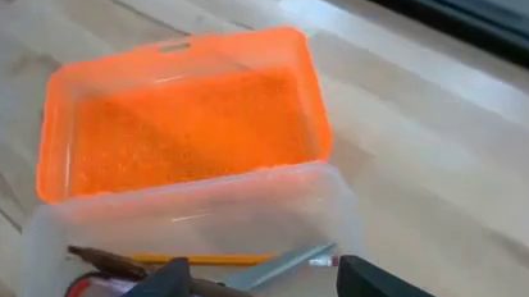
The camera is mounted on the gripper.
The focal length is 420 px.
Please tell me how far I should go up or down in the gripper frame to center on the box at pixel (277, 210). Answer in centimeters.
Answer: down: 5.0 centimeters
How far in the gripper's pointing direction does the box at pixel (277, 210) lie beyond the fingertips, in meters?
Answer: about 0.184 meters
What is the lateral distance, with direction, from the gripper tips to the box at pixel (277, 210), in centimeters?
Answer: right: 2.0 centimeters
